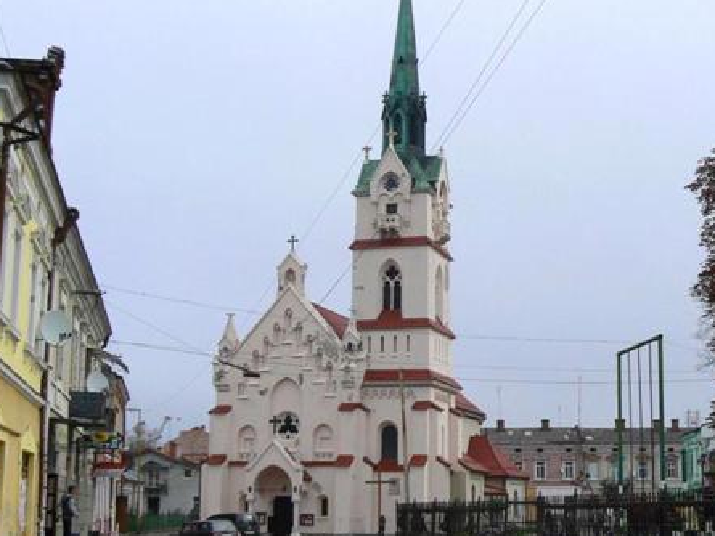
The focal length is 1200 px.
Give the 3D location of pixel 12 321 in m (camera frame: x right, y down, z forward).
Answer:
(-6.35, 1.00, 22.43)

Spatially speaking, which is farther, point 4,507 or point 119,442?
point 119,442

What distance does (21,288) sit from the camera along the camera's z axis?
2409 centimetres

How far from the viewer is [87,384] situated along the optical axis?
35.9 metres

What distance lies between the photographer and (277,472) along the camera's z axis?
79.4m

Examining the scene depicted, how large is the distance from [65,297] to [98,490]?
1593cm

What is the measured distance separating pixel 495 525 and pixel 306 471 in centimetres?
5301

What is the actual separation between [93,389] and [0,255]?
577 inches

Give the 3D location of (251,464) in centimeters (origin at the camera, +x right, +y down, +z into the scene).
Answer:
(-699, 1299, 7935)

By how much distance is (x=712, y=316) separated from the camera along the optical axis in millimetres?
37758

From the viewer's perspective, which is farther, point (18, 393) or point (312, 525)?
point (312, 525)

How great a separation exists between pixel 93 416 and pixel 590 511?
15.5 meters

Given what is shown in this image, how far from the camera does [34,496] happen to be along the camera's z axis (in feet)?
88.7

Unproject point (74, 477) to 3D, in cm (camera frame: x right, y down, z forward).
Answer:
(-881, 654, 3774)

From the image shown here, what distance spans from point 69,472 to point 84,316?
556cm

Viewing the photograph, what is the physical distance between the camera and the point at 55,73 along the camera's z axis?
70.7ft

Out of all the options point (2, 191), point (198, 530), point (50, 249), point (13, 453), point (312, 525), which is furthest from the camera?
point (312, 525)

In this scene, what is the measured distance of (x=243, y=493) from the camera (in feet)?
262

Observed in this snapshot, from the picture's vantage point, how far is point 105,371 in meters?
45.8

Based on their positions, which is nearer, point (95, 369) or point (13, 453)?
point (13, 453)

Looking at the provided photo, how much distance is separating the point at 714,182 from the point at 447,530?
1441 cm

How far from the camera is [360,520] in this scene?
7785 cm

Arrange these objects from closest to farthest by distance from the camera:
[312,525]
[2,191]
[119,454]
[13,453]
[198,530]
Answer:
[2,191]
[13,453]
[119,454]
[198,530]
[312,525]
